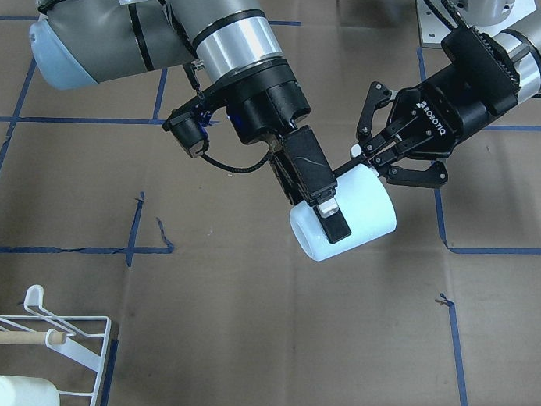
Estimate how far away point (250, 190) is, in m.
0.904
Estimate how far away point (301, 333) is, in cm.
79.0
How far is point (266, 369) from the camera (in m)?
0.765
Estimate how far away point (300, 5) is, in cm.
111.2
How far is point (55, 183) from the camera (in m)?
0.896
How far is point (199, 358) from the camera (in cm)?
76.8
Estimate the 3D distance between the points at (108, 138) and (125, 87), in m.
0.109
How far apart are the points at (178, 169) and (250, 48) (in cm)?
46.8
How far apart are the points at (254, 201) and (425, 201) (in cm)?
28.5
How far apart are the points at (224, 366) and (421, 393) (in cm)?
27.9
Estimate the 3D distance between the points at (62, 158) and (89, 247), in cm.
17.6
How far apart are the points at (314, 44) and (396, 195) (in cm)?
35.9
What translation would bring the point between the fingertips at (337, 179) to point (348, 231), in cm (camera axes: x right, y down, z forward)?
1.0, 4.6, -5.2
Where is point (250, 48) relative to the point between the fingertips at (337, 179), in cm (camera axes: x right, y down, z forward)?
-8.0, -12.1, -5.0
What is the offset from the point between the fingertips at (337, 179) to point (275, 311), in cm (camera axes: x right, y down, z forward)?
-9.2, 19.9, 25.7
